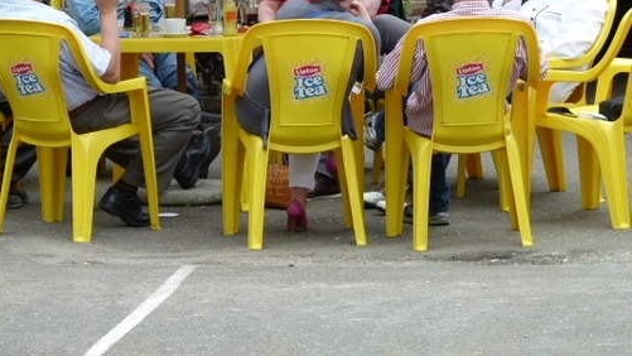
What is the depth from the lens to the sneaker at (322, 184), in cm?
1393.7
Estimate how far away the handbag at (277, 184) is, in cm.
1418.0
